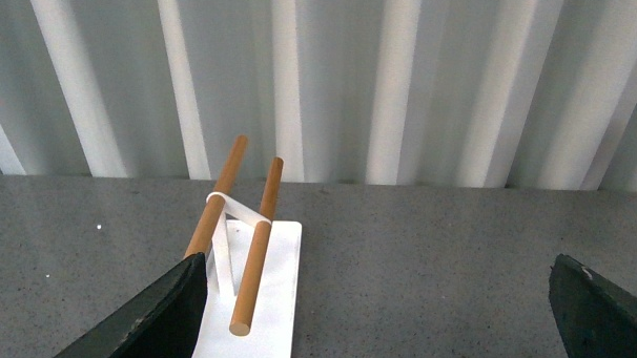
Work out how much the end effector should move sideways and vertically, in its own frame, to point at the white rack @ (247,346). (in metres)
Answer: left by 0.095 metres and down by 0.275 metres
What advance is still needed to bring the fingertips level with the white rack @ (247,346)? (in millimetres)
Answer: about 198 millimetres
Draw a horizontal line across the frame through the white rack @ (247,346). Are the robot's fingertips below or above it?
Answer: above
